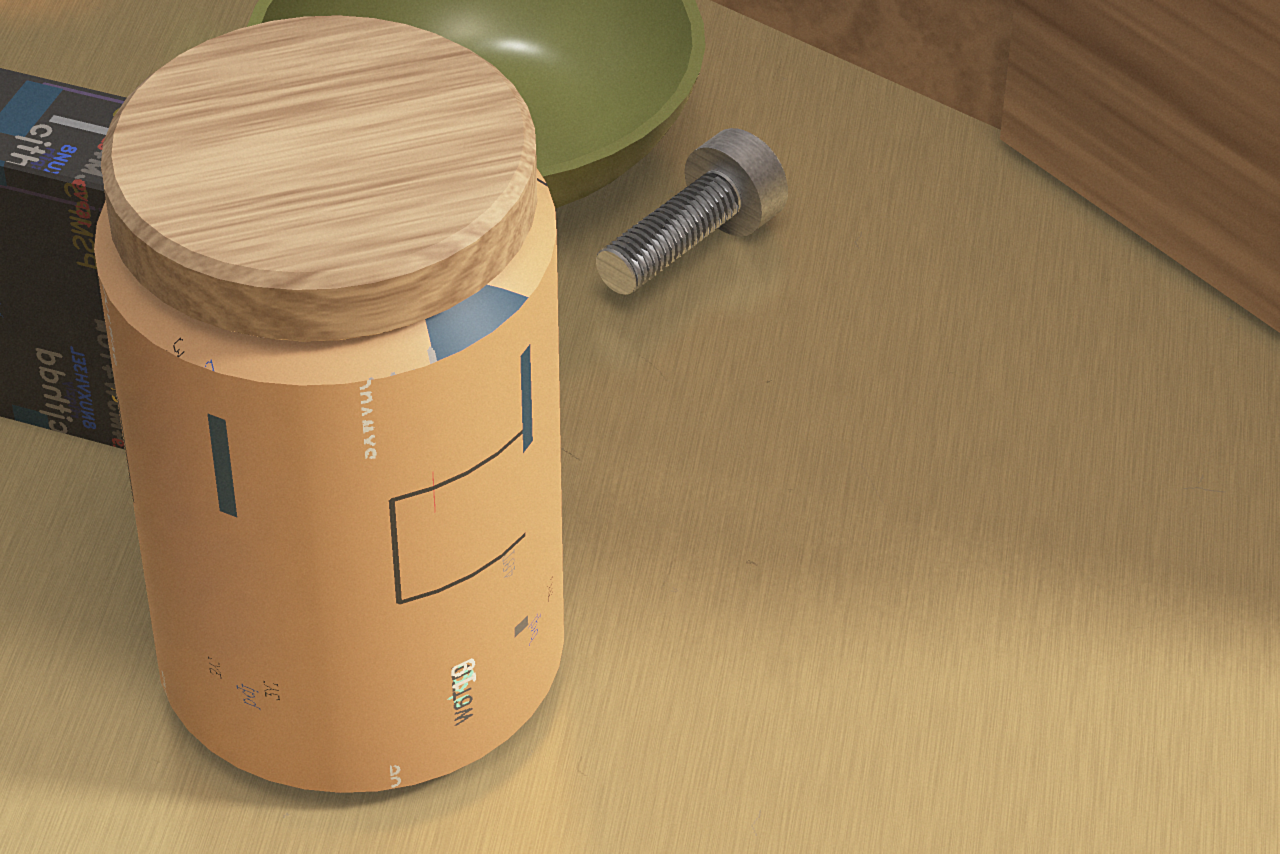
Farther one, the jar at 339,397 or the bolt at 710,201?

bolt

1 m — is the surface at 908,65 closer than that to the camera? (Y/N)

Y

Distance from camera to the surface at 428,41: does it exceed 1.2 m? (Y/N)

N

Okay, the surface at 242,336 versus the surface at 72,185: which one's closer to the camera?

surface at 242,336

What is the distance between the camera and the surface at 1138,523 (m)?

0.64

